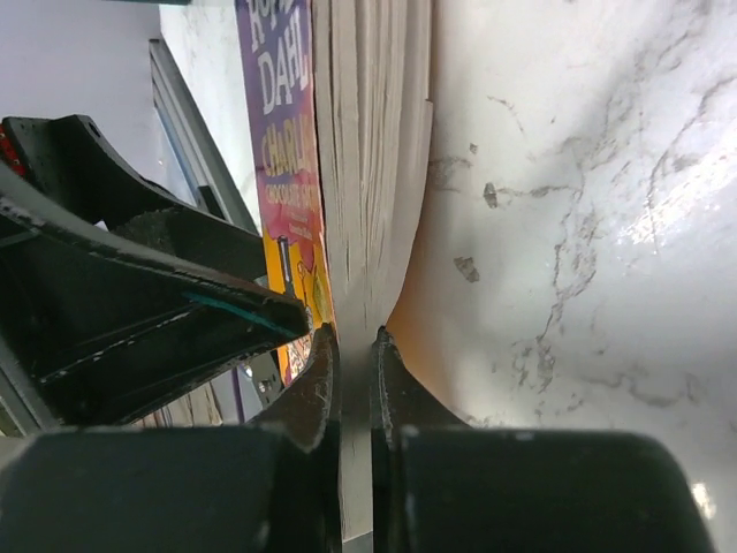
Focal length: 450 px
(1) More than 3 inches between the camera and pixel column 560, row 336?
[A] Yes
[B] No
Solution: A
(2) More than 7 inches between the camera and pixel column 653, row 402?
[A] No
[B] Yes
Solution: A
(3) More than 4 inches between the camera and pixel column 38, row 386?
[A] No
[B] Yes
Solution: B
